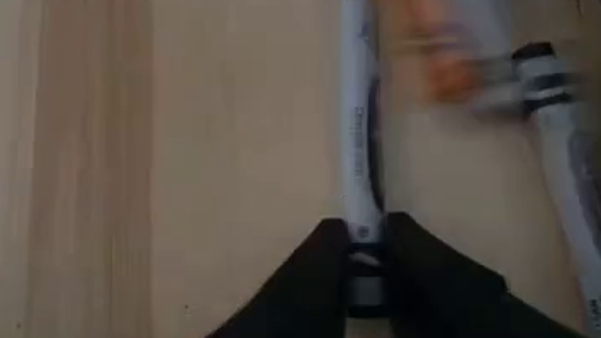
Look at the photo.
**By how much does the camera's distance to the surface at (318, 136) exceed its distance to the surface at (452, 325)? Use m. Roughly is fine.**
Around 0.04 m.

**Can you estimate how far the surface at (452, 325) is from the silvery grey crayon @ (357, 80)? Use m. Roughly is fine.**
Around 0.06 m.

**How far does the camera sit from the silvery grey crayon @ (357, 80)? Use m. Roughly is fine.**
Around 0.11 m.

